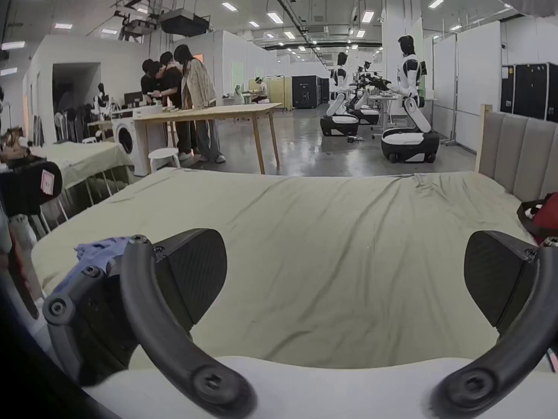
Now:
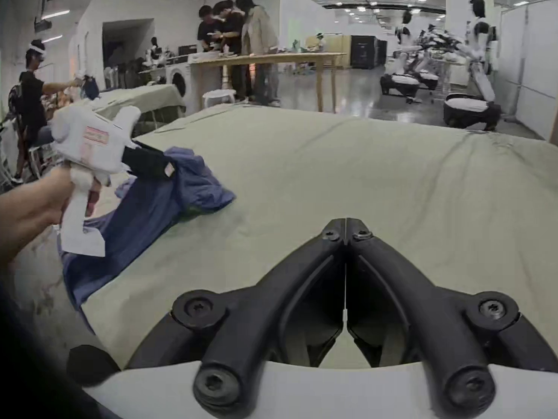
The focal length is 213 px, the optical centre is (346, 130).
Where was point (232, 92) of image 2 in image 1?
[176, 151]
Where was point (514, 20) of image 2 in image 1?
[446, 48]
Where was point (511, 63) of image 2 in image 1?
[447, 89]
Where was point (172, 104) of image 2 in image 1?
[120, 164]
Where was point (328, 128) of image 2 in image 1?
[261, 192]
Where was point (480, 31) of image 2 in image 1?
[409, 69]
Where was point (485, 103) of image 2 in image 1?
[421, 135]
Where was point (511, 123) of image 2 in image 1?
[453, 146]
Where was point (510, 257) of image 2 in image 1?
[414, 305]
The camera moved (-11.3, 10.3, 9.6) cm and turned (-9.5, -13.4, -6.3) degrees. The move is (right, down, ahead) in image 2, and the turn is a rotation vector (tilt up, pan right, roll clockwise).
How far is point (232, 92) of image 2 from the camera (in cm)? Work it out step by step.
Same point in image 1: (176, 151)
Lens distortion: too large to triangulate
Depth ≈ 173.2 cm
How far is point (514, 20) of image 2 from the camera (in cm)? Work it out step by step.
Same point in image 1: (446, 48)
Lens distortion: too large to triangulate
Depth ≈ 238.7 cm
